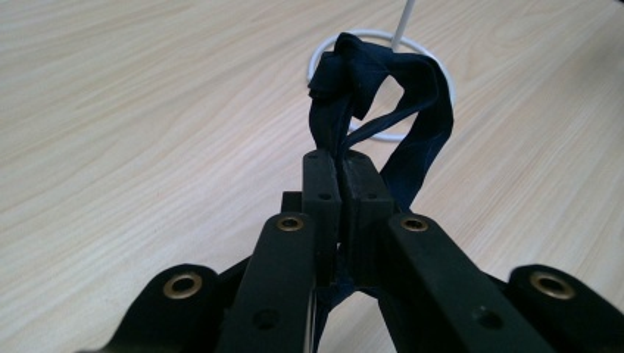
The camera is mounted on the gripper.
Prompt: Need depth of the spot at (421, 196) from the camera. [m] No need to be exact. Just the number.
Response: 0.24

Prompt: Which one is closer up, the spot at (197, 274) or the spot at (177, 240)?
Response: spot at (197, 274)

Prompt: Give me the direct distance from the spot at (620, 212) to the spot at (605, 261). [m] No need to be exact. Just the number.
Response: 0.05

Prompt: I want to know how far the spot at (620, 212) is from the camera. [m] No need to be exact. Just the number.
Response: 0.26

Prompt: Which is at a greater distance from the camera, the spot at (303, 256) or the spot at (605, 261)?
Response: spot at (605, 261)

